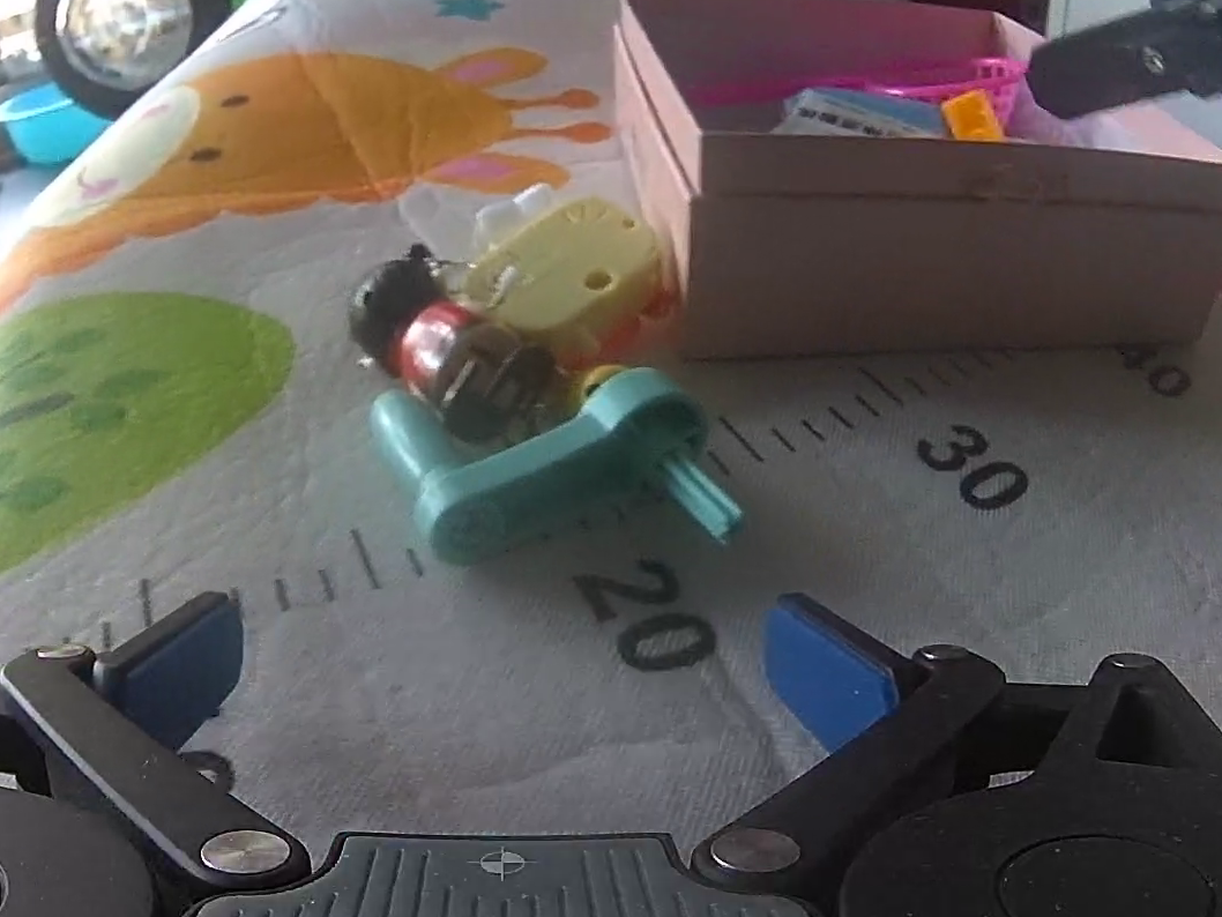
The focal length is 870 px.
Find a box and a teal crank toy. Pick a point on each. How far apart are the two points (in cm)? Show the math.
Box: at (1083, 231), depth ≈ 21.0 cm
Teal crank toy: at (634, 434), depth ≈ 18.5 cm
Gap in the image plane ≈ 15.4 cm
Depth gap = 21.0 - 18.5 = 2.5 cm
Straight-line distance = √(gap in the image plane² + depth gap²) = √(15.4² + 2.5²) = 15.6 cm
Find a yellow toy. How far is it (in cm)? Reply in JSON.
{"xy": [569, 283], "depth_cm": 23.3}
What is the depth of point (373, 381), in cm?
24.2
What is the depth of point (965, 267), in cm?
21.9
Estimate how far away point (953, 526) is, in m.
0.184
